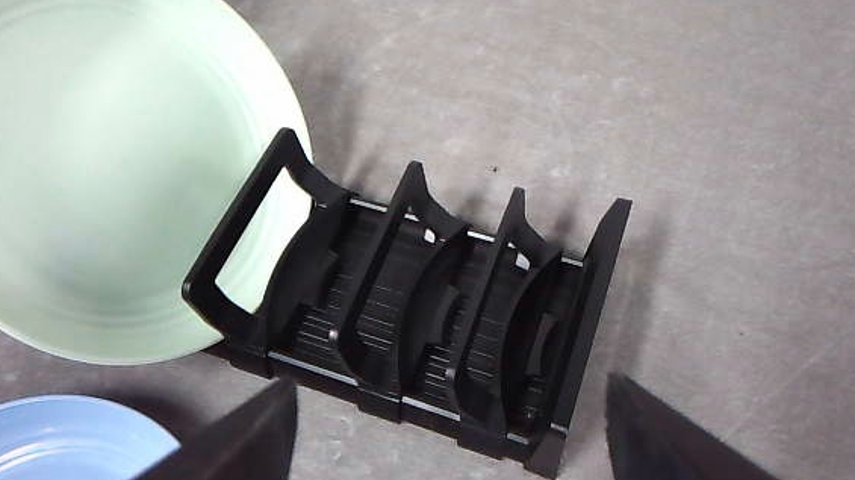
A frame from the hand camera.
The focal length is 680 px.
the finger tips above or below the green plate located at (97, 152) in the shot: Below.
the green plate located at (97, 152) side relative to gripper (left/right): Left.
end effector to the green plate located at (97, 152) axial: 0.232m.
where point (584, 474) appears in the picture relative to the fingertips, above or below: Below.
